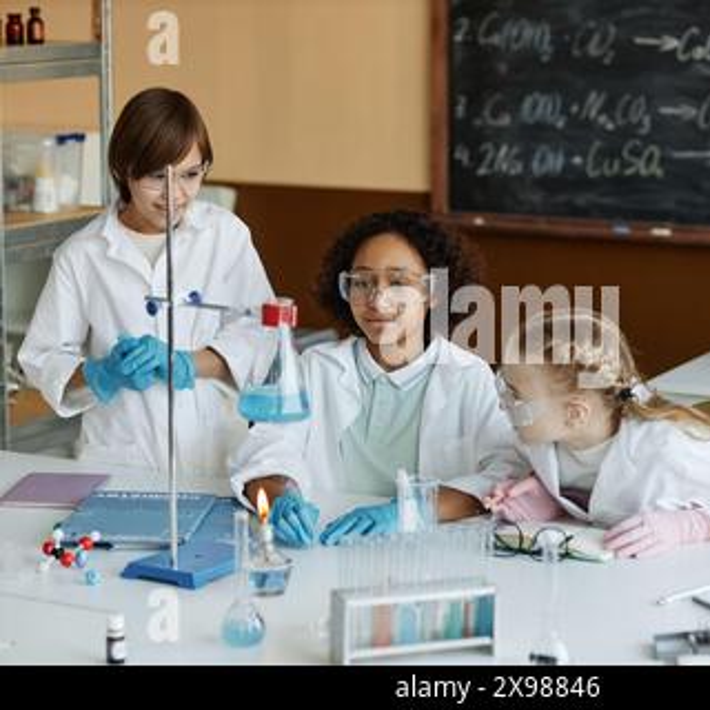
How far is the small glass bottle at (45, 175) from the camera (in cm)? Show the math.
Edges: (45, 138), (45, 214)
Physical size ≈ 20.5 cm
Size in the image = 214 - 138 = 76 px
Focal length ≈ 1660 px
Distance = focal length × physical size / size in the image = 1660 × 20.5 / 76 = 447.8 cm
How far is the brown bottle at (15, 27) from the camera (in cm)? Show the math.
Edges: (14, 12), (14, 45)
Physical size ≈ 8.5 cm
Size in the image = 45 - 12 = 33 px
Distance = focal length × physical size / size in the image = 1660 × 8.5 / 33 = 427.6 cm
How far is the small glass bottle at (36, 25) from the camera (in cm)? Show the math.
Edges: (35, 6), (35, 44)
Physical size ≈ 10.0 cm
Size in the image = 44 - 6 = 38 px
Distance = focal length × physical size / size in the image = 1660 × 10.0 / 38 = 436.8 cm
